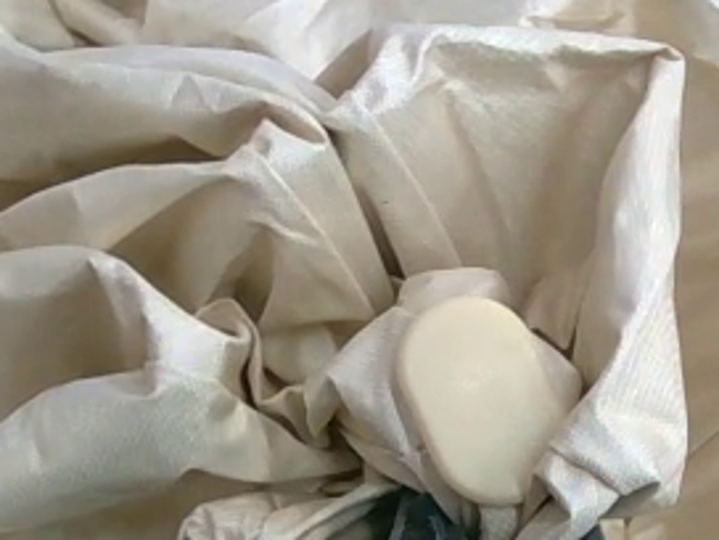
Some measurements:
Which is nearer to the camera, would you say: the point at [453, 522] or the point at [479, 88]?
the point at [453, 522]

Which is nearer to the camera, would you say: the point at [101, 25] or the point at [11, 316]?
the point at [11, 316]

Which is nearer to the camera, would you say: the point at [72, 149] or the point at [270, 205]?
the point at [270, 205]

